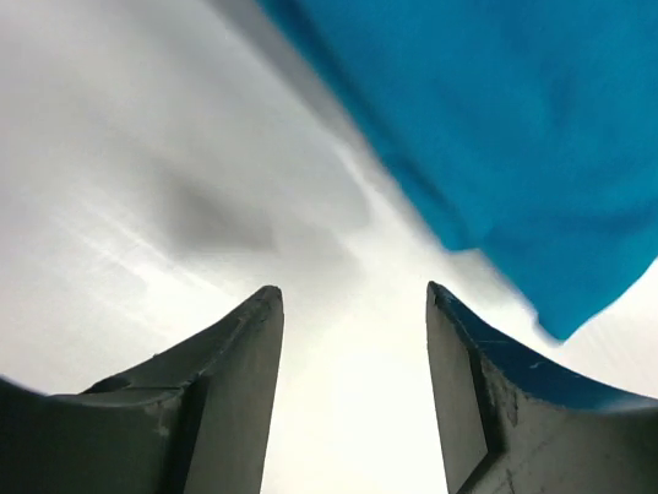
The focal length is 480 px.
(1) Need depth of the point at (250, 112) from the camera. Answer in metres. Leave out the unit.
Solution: 0.142
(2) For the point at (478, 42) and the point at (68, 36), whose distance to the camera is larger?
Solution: point at (478, 42)
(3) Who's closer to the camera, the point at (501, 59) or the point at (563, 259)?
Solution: point at (501, 59)
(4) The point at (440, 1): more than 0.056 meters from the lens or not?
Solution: yes
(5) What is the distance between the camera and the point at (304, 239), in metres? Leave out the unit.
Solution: 0.166
